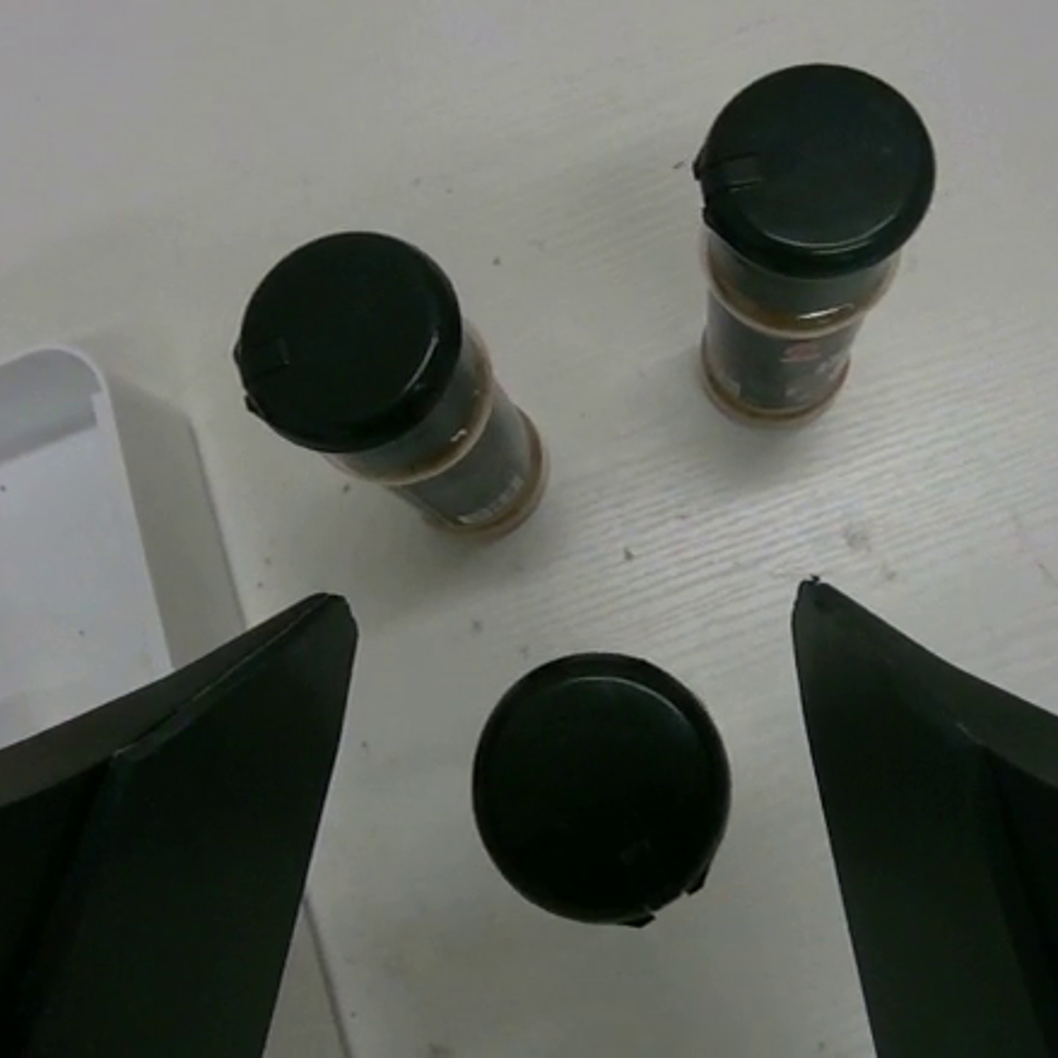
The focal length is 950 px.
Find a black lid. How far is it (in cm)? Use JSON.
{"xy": [601, 762], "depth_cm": 14.6}
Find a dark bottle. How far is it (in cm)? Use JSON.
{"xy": [815, 167], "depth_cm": 16.4}
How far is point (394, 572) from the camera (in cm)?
26.3
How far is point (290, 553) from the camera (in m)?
0.267
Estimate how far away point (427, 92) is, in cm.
29.5
